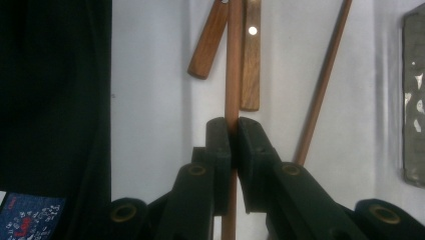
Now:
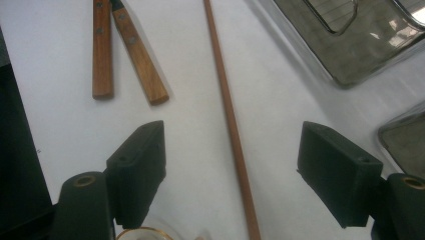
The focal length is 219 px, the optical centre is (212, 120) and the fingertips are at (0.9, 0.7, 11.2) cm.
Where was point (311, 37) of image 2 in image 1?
[409, 121]
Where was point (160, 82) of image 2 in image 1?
[259, 93]
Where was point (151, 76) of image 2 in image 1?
[254, 82]
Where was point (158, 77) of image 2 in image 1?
[259, 86]
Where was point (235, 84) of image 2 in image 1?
[319, 127]
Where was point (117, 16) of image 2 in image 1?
out of view
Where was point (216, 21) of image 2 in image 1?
[337, 50]
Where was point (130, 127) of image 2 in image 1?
[209, 118]
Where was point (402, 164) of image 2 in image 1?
out of view
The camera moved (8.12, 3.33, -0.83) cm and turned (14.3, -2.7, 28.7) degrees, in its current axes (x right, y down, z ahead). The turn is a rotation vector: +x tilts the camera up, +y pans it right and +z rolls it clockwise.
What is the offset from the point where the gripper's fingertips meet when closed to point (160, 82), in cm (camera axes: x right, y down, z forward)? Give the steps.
Match in image 1: (259, 93)
Lens distortion: small
Corrected for the turn = (259, 93) rotated by (-14.3, 2.7, -28.7) degrees = (264, 124)
Disparity in x = 264 - 160 = 104 px
Pixels from centre = 264 - 212 = 52 px
Depth = (focal length * move right - pixels from centre * move ahead) / disparity = (219 * 8.12 - 52 * (-0.83)) / 104 = (1778.28 - (-43.16)) / 104 = 1821.44 / 104 = 17.5 cm
Right of the camera = (x - centre x) * depth / focal length = (160 - 212) * 17.5 / 219 = -4.2 cm
Down from the camera = (y - centre y) * depth / focal length = (82 - 120) * 17.5 / 219 = -3.0 cm
Offset = (right, down, depth) - fingertips = (-4.2, -3.0, 17.5) - (0.9, 0.7, 11.2) = (-5.1, -3.7, 6.3) cm
If I closed now, would that point be between the fingertips? no
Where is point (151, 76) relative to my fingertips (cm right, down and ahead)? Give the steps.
Match in image 1: (254, 82)
Lens distortion: small
Corrected for the turn = (254, 82) rotated by (-14.3, 2.7, -28.7) degrees = (253, 117)
Disparity in x = 253 - 151 = 102 px
Pixels from centre = 253 - 212 = 41 px
Depth = (focal length * move right - pixels from centre * move ahead) / disparity = (219 * 8.12 - 41 * (-0.83)) / 102 = (1778.28 - (-34.03)) / 102 = 1812.31 / 102 = 17.8 cm
Right of the camera = (x - centre x) * depth / focal length = (151 - 212) * 17.8 / 219 = -5.0 cm
Down from the camera = (y - centre y) * depth / focal length = (76 - 120) * 17.8 / 219 = -3.6 cm
Offset = (right, down, depth) - fingertips = (-5.0, -3.6, 17.8) - (0.9, 0.7, 11.2) = (-5.9, -4.3, 6.6) cm
If I closed now, would that point be between the fingertips? no
